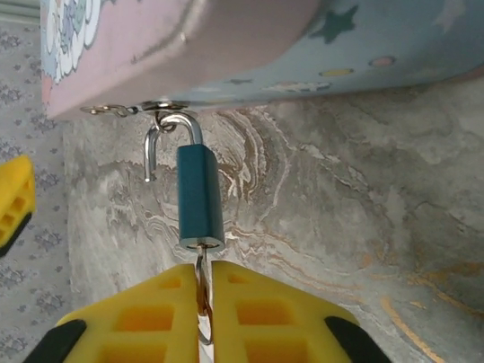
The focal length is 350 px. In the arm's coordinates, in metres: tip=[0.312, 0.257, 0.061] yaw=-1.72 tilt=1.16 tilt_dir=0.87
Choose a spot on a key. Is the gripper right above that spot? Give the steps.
Key: pixel (201, 278)
Where the gripper would land: (330, 258)
Offset right in the image ~ 0.009 m (measured in the arm's xy plane; from this camera angle, the point appears left of the landing spot)
Offset up in the image ~ 0.003 m
Image right, in the arm's axes = (cos(yaw), sin(yaw)) = (cos(-1.72), sin(-1.72)) = (-0.149, -0.989)
Image up, in the arm's axes = (-sin(yaw), cos(yaw)) = (0.989, -0.149)
Move = offset right * image right + offset up * image up = 0.009 * (-0.149, -0.989) + 0.003 * (0.989, -0.149) = (0.002, -0.009) m
Goal = tip + move = (0.312, 0.257) + (0.002, -0.009) = (0.314, 0.248) m
Distance to move = sqrt(0.002**2 + (-0.009)**2) = 0.009 m
Lined up (within 0.02 m)? 0.009 < 0.02, so yes
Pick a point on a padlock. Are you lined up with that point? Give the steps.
Padlock: pixel (200, 197)
Where the gripper would land: (330, 258)
Offset right in the image ~ 0.006 m (measured in the arm's xy plane; from this camera angle, the point appears left of the landing spot)
Offset up in the image ~ 0.022 m
Image right, in the arm's axes = (cos(yaw), sin(yaw)) = (cos(-1.72), sin(-1.72)) = (-0.149, -0.989)
Image up, in the arm's axes = (-sin(yaw), cos(yaw)) = (0.989, -0.149)
Move = offset right * image right + offset up * image up = 0.006 * (-0.149, -0.989) + 0.022 * (0.989, -0.149) = (0.021, -0.009) m
Goal = tip + move = (0.312, 0.257) + (0.021, -0.009) = (0.333, 0.248) m
Distance to move = sqrt(0.021**2 + (-0.009)**2) = 0.023 m
Lined up (within 0.02 m)? 0.023 >= 0.02, so no
